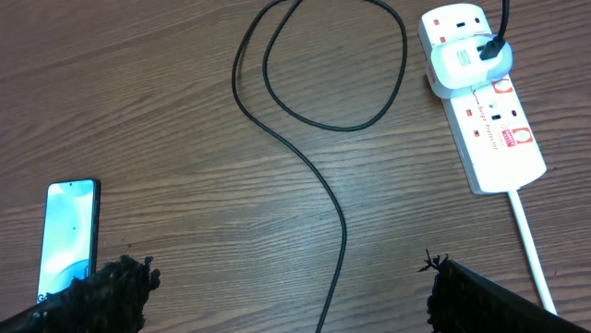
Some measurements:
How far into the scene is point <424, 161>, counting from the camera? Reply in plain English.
Its depth is about 32.3 centimetres.

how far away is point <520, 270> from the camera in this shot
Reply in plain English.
Close to 28.6 centimetres.

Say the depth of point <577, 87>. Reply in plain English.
Point <577, 87> sits about 30.9 centimetres away.

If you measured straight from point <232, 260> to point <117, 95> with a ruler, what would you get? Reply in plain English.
Around 28.0 centimetres, point to point.

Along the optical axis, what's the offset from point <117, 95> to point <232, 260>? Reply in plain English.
Close to -7.4 centimetres.

